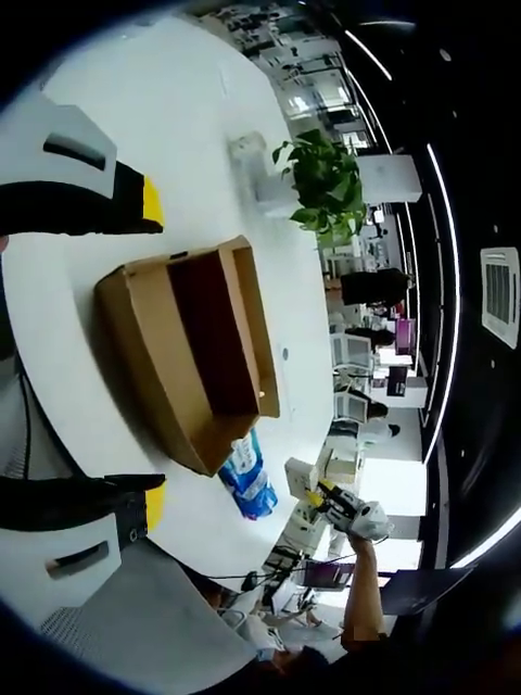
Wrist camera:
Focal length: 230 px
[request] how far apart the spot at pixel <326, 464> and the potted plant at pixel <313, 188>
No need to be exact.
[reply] 5.05 m
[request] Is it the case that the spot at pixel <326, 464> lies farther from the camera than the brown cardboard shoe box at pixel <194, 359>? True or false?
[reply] true
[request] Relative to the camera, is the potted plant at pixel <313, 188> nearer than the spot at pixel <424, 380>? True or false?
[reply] true
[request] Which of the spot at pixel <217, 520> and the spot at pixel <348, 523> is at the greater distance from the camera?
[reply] the spot at pixel <217, 520>
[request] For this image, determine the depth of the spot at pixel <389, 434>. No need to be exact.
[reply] 3.36 m
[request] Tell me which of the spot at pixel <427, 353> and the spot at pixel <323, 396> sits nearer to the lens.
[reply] the spot at pixel <323, 396>
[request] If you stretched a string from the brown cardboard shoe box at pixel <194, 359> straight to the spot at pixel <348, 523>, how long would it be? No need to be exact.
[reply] 0.45 m
